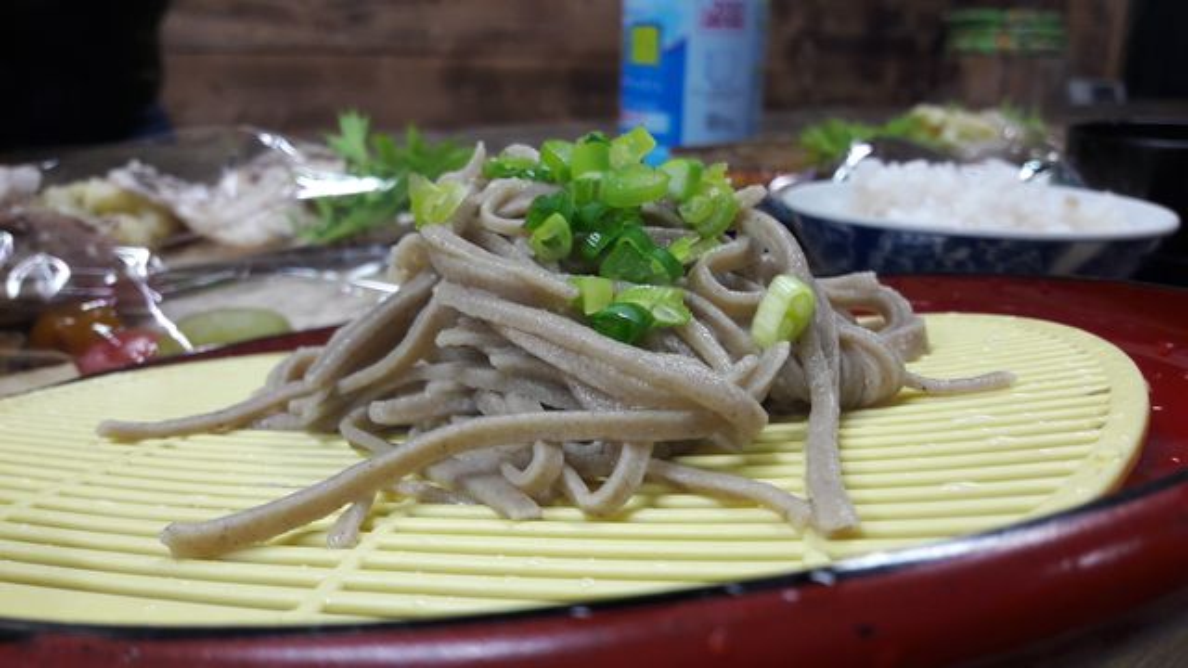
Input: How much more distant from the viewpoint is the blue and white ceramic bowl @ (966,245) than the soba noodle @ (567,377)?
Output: Approx. 5.4 in
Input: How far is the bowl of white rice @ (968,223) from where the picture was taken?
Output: Approx. 20.2 in
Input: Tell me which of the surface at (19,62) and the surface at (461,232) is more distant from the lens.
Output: The surface at (19,62)
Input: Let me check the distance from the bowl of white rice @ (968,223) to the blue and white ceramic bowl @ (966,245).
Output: Approx. 1.6 in
